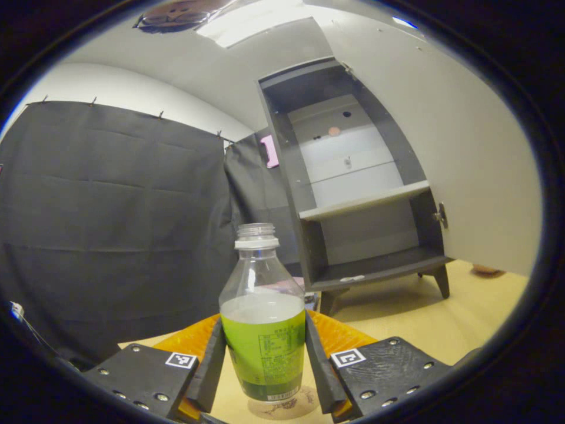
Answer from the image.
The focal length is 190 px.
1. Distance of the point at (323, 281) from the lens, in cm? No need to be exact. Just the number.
52
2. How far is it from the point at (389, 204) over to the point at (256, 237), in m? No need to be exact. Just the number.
0.73
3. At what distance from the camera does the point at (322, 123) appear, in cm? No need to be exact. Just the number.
86
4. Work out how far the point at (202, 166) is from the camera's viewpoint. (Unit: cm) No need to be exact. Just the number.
136
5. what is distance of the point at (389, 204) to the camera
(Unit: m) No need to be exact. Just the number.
0.69
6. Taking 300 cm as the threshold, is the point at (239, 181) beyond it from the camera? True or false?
False.
